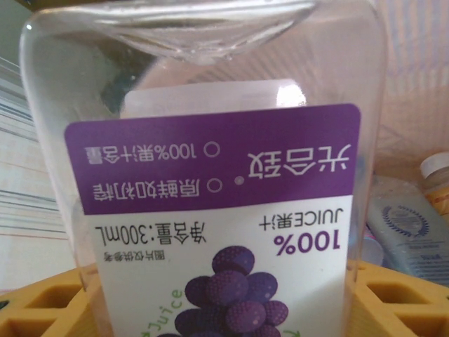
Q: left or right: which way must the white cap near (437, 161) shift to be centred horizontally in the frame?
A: left
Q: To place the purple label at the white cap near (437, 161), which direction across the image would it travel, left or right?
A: right
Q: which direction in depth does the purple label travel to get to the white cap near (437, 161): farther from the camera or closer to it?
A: farther
